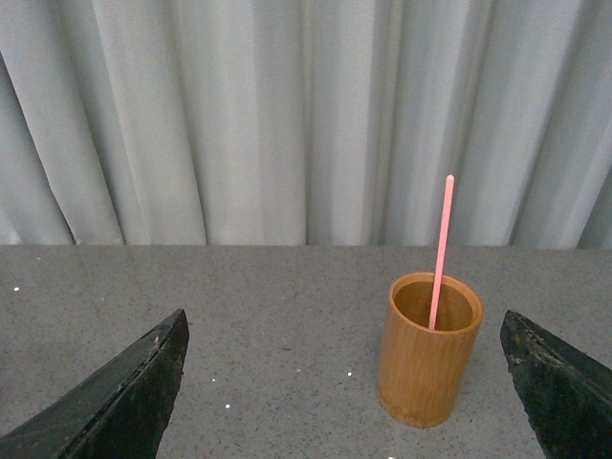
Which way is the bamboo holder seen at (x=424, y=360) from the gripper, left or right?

right

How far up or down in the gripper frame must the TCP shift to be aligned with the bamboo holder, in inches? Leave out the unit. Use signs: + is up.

-7.3

